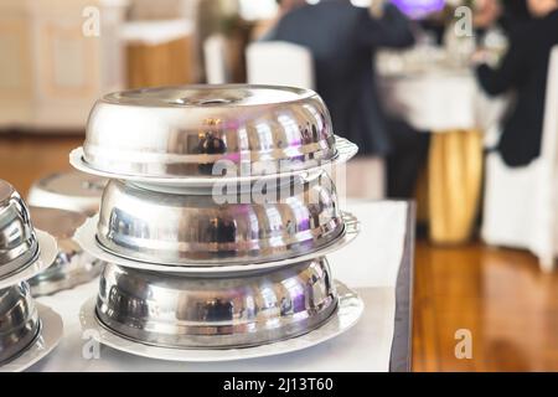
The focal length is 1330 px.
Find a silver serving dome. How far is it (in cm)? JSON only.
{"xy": [208, 132], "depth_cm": 130.2}
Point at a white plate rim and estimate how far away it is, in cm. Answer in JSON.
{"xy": [273, 349], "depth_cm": 134.0}
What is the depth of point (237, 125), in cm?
130.6
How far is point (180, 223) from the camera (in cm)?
132.8
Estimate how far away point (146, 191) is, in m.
1.372
